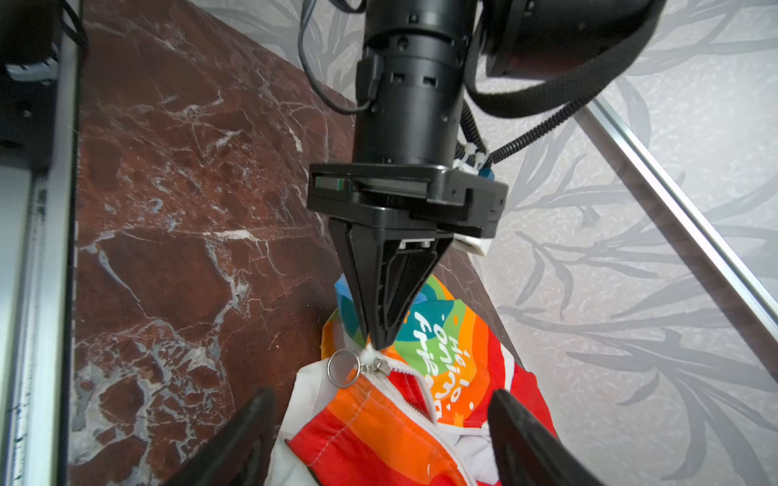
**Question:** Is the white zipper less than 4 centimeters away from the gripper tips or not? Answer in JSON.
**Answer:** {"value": false}

